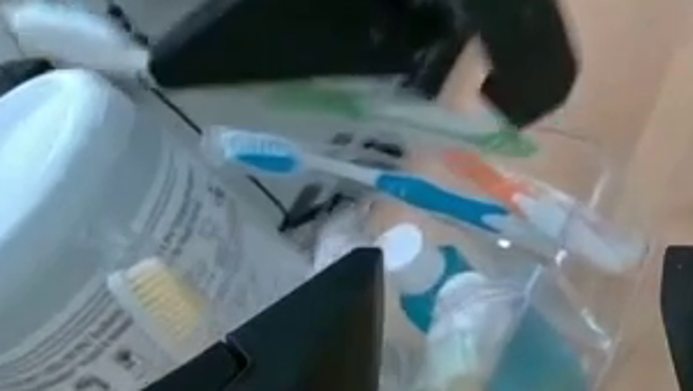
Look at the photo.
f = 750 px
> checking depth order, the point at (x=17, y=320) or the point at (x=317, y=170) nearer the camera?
the point at (x=17, y=320)
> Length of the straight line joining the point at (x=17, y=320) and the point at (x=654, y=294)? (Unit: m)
0.253 metres
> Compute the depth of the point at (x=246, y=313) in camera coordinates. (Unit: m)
0.284 metres
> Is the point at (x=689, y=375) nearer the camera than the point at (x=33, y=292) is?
yep
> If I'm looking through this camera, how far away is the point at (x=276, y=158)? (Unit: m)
0.285 metres
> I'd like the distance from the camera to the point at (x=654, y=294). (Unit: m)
0.328 metres
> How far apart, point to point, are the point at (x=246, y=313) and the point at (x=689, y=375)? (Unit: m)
0.208 metres
